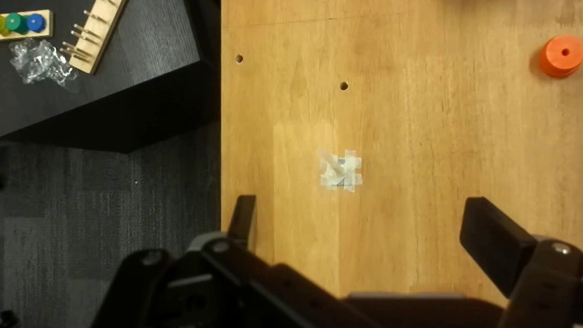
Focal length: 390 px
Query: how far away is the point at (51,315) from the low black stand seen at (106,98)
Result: 0.959m
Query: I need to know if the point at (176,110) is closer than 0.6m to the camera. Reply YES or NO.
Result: NO
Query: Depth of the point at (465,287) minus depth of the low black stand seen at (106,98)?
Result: -0.362m
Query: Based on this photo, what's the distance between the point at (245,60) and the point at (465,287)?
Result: 0.360m
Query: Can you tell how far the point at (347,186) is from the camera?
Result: 0.445m
